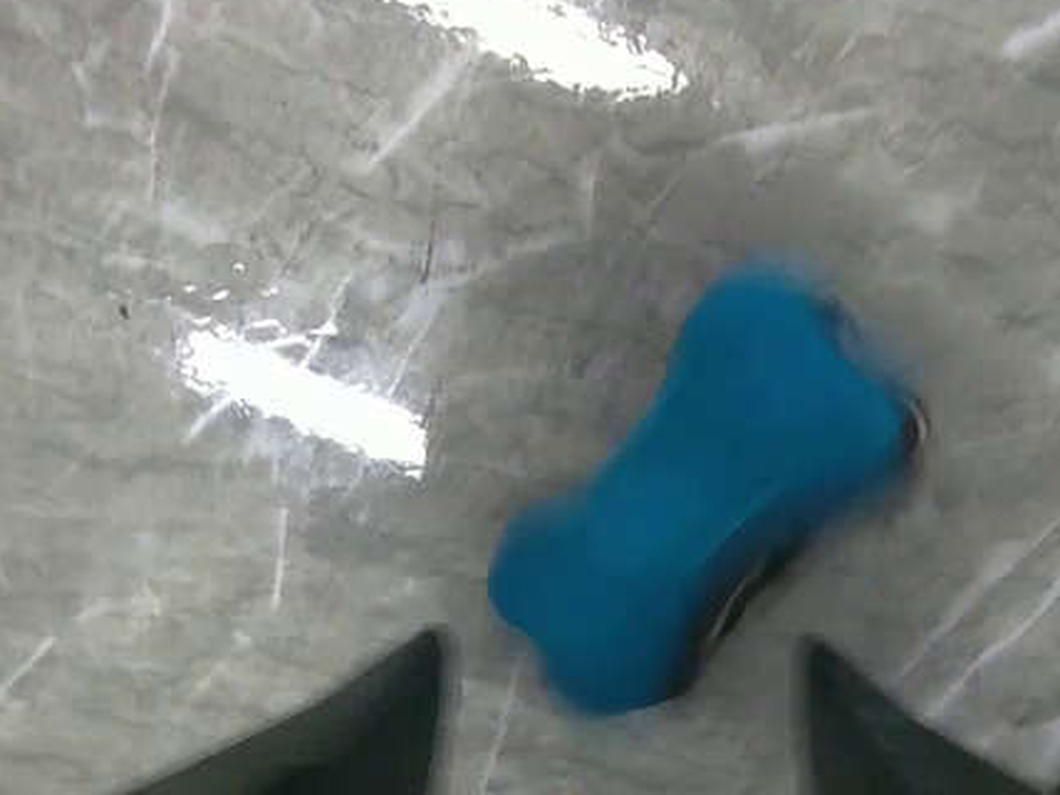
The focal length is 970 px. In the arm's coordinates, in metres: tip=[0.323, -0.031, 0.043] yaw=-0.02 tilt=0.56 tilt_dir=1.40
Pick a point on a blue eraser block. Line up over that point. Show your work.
Blue eraser block: at (707, 494)
Where the gripper would land: (621, 637)
Error right in the image ≈ 0.014 m
Error up in the image ≈ 0.023 m
Image right, in the arm's axes = (cos(yaw), sin(yaw)) = (cos(-0.02), sin(-0.02)) = (1.000, -0.020)
Image up, in the arm's axes = (-sin(yaw), cos(yaw)) = (0.020, 1.000)
Move = error right · image right + error up · image up = 0.014 · (1.000, -0.020) + 0.023 · (0.020, 1.000) = (0.014, 0.023) m
Target = tip + move = (0.323, -0.031) + (0.014, 0.023) = (0.337, -0.008) m
Distance to move = √(0.014² + 0.023²) = 0.027 m
Lined up to begin with (within 0.02 m)? 0.027 ≥ 0.02, so no
